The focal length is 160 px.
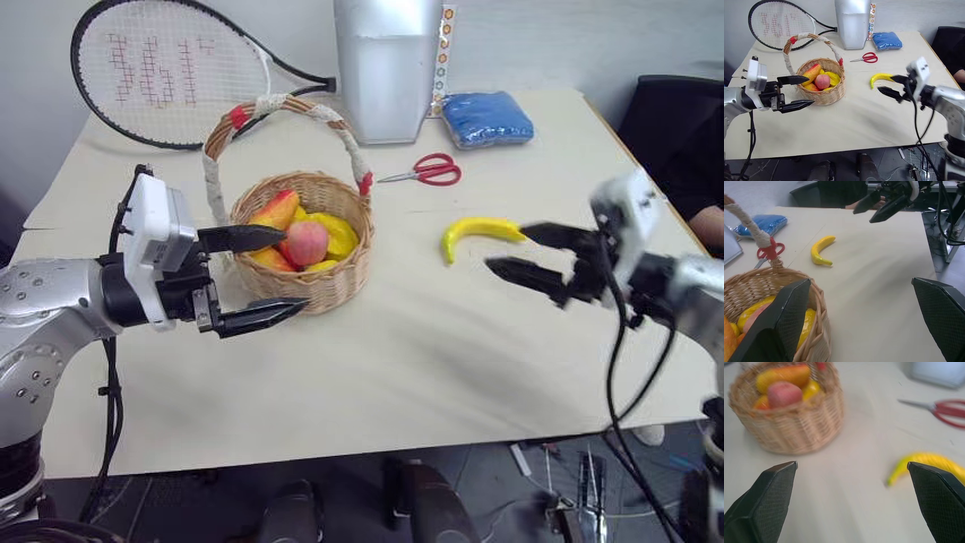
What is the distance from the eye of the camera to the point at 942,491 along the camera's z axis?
0.228ft

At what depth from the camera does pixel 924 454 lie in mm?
252

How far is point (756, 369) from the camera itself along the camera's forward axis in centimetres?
31.7

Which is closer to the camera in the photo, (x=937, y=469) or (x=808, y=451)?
(x=937, y=469)

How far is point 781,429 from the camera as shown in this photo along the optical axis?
9.77 inches

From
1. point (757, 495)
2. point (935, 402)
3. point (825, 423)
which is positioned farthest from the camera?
point (935, 402)

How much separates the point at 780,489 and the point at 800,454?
0.789 ft

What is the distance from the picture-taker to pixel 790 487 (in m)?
0.090

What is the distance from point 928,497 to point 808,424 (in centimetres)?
20.5

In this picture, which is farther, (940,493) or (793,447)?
(793,447)

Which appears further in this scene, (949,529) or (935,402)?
(935,402)

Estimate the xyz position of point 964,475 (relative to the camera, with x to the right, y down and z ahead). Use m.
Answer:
(0.165, 0.032, 0.219)

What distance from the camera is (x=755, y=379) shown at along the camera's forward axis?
32.6 centimetres

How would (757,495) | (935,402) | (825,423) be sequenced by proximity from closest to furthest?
(757,495)
(825,423)
(935,402)

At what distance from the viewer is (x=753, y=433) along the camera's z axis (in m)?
0.275

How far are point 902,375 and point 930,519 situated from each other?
0.478 m

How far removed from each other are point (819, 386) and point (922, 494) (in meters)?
0.337

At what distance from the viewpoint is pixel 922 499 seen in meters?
0.087

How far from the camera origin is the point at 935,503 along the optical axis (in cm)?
7.4

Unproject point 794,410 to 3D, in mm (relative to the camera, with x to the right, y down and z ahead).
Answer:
(-71, -60, 226)

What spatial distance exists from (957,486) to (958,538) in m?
0.020

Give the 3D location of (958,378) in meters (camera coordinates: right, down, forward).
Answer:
(0.290, -0.188, 0.407)

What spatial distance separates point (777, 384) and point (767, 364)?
0.084 meters
